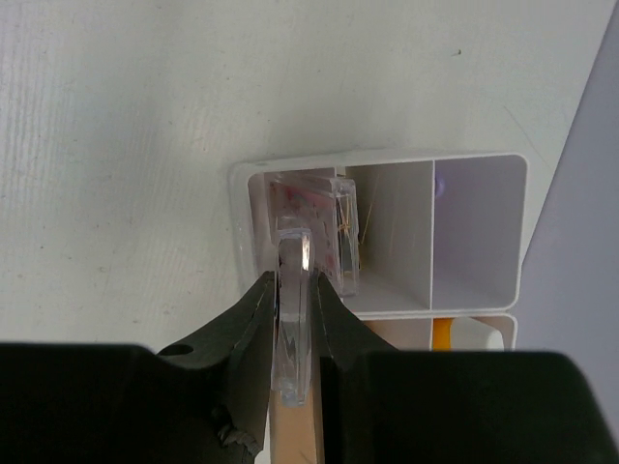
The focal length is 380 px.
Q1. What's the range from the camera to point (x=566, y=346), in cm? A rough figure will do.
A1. Depth: 37 centimeters.

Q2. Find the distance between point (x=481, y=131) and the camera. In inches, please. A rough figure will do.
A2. Its depth is about 14 inches.

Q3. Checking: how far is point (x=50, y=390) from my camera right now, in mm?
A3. Estimated at 32 millimeters.

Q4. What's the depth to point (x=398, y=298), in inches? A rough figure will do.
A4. 10 inches or so.

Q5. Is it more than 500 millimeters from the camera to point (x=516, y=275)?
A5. no

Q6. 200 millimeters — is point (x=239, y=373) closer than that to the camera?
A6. yes

